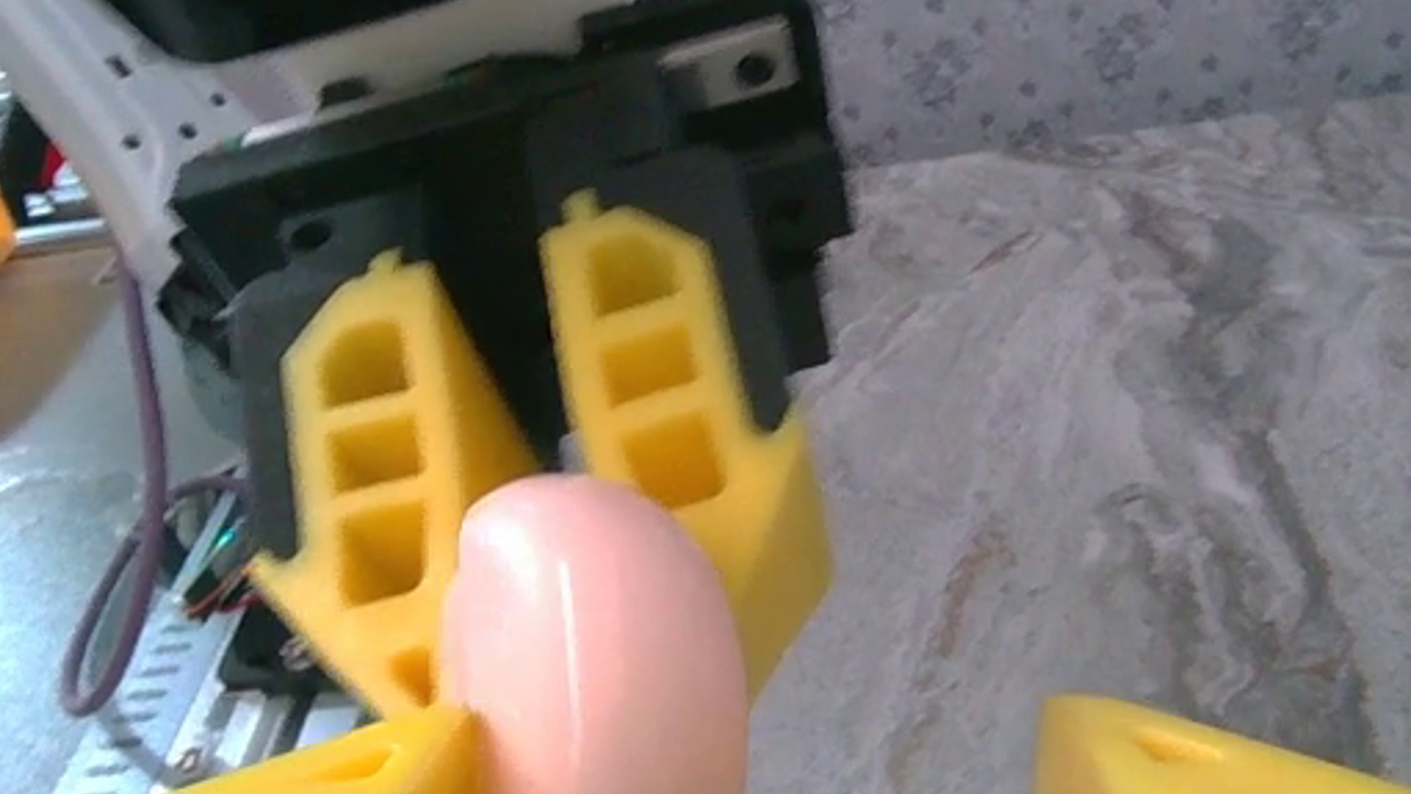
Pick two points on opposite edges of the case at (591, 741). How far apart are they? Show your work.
Real span ~ 2.1 cm
Edges: (488, 741), (748, 741)
Apparent span = 748 - 488 = 260 px
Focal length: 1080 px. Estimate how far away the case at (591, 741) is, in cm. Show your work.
Distance = focal length * real span / apparent span = 1080 * 2.1 / 260 = 8.7 cm
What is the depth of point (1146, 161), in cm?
62.8
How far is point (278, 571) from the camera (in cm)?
12.3
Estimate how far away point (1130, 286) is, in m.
0.54
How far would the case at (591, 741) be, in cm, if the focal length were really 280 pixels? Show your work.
Distance = focal length * real span / apparent span = 280 * 2.1 / 260 = 2.3 cm
